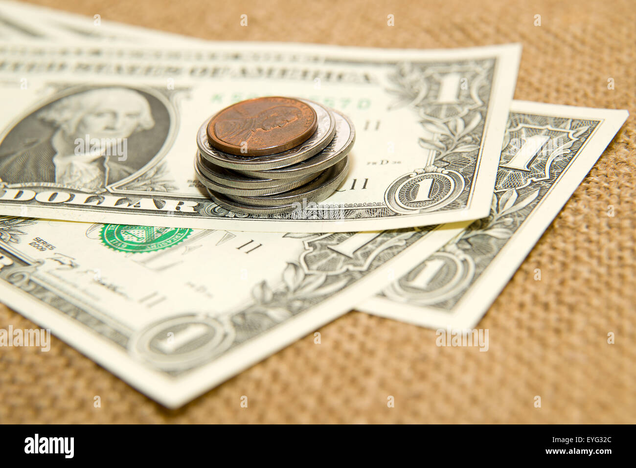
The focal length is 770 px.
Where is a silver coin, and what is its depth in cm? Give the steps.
Position in the image: (275, 158)
Endpoints: (207, 159), (334, 133)
Apparent span = √((334 - 207)² + (159 - 133)²) = 130 px
Actual span ≈ 2.3 cm
Distance from the camera = focal length · actual span / apparent span = 770 · 2.3 / 130 = 13.6 cm
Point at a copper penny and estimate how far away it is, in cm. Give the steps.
Position in the image: (261, 126)
Endpoints: (208, 134), (317, 119)
Apparent span = √((317 - 208)² + (134 - 119)²) = 110 px
Actual span ≈ 2.0 cm
Distance from the camera = focal length · actual span / apparent span = 770 · 2.0 / 110 = 14.0 cm
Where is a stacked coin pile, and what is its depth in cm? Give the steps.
Position in the image: (273, 154)
Endpoints: (194, 165), (352, 142)
Apparent span = √((352 - 194)² + (165 - 142)²) = 160 px
Actual span ≈ 2.9 cm
Distance from the camera = focal length · actual span / apparent span = 770 · 2.9 / 160 = 14.0 cm
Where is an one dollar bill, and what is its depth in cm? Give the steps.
Position in the image: (509, 221)
Endpoints: (415, 322), (595, 108)
Apparent span = √((595 - 415)² + (322 - 108)²) = 280 px
Actual span ≈ 4.8 cm
Distance from the camera = focal length · actual span / apparent span = 770 · 4.8 / 280 = 13.2 cm
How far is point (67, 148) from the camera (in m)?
0.161
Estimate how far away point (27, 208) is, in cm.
14.6
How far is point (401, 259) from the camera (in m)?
0.130
